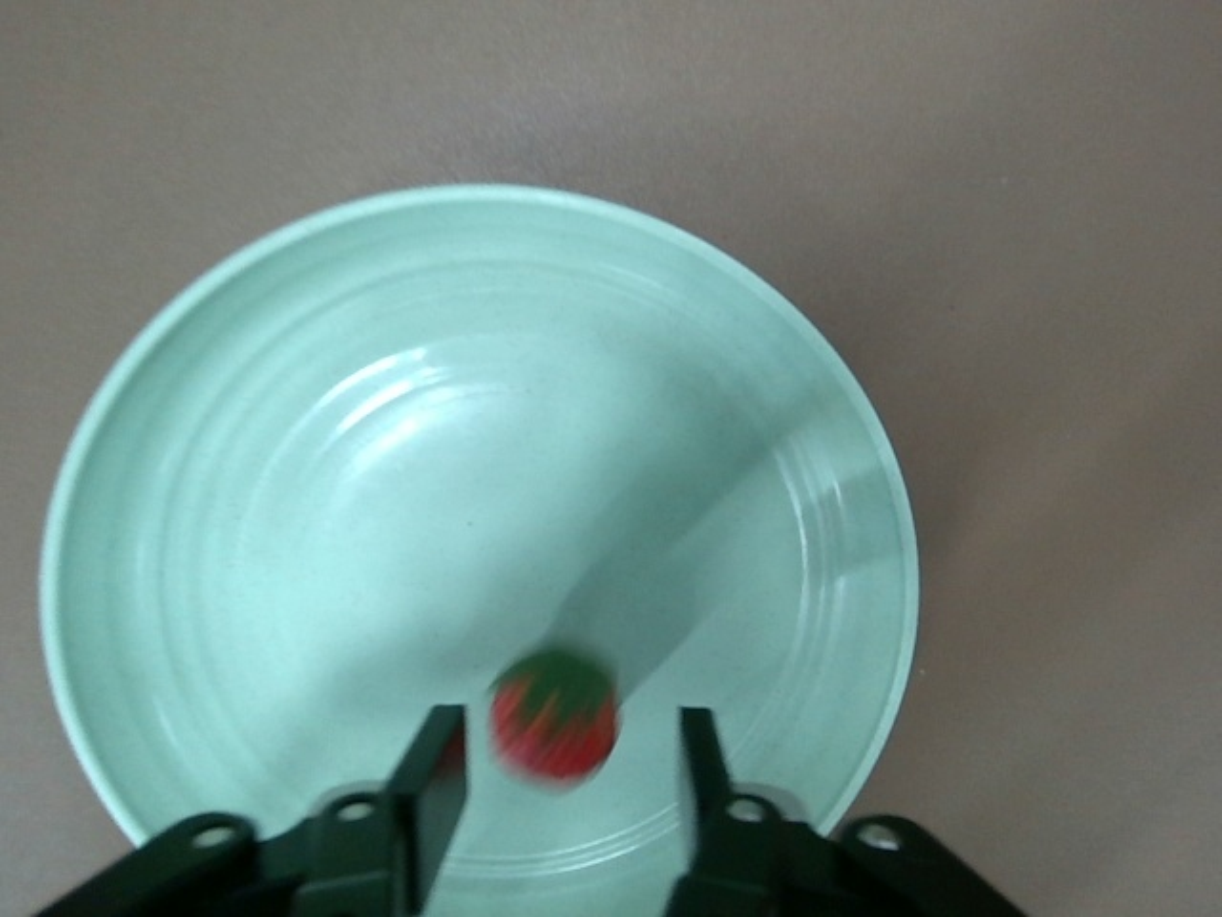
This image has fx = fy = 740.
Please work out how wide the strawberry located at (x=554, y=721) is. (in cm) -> Looks like 3 cm.
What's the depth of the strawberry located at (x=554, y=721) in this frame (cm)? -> Around 17 cm.
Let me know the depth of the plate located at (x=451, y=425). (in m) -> 0.18 m or so.
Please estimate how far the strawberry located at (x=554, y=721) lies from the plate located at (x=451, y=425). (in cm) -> roughly 7 cm
